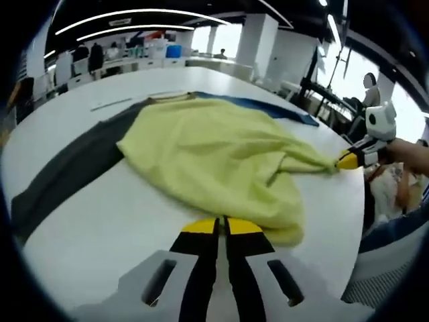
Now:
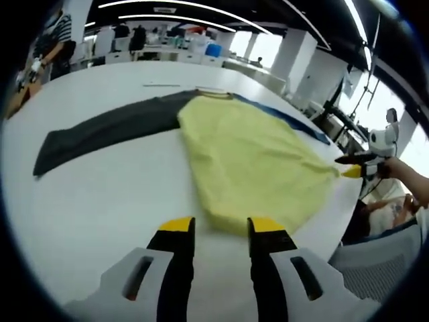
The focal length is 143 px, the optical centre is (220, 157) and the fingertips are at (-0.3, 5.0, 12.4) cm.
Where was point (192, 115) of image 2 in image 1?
[140, 131]
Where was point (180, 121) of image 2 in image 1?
[121, 148]
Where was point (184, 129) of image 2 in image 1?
[128, 155]
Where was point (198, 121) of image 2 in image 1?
[148, 137]
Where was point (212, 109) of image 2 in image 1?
[165, 117]
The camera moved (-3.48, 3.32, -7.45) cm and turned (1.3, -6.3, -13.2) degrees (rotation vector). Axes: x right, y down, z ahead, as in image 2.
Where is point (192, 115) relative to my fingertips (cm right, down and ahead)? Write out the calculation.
In image 1: (140, 131)
Lens distortion: too large to triangulate
Depth: about 27.3 cm
Right of the camera: about -5.6 cm
Down from the camera: about -8.6 cm
Offset = (right, down, depth) - fingertips = (-5.6, -8.6, 27.3) - (-0.3, 5.0, 12.4) = (-5.3, -13.6, 14.9) cm
Between the fingers? no
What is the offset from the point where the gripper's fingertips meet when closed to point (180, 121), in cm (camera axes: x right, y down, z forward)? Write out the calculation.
In image 1: (121, 148)
Lens distortion: too large to triangulate
Depth: about 24.4 cm
Right of the camera: about -7.2 cm
Down from the camera: about -6.5 cm
Offset = (right, down, depth) - fingertips = (-7.2, -6.5, 24.4) - (-0.3, 5.0, 12.4) = (-6.9, -11.5, 12.0) cm
Between the fingers? no
